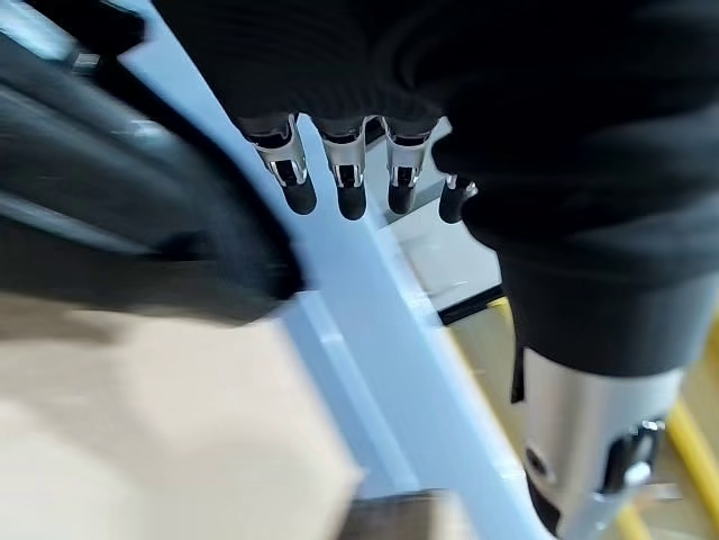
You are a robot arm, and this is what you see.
Looking at this photo, what's the depth of pixel (121, 308)?
A. 15.7 cm B. 9.9 cm

B. 9.9 cm

If I drew a straight line from pixel (530, 390) to pixel (121, 308), how long would it be?
A. 22.1 cm B. 10.6 cm

B. 10.6 cm

i need the depth for pixel (530, 390)
A. 3.8 cm B. 7.0 cm C. 1.1 cm D. 2.0 cm

B. 7.0 cm

Could you estimate how far pixel (248, 70) is from the camera?
A. 4.5 cm B. 11.1 cm C. 17.4 cm D. 7.1 cm

D. 7.1 cm

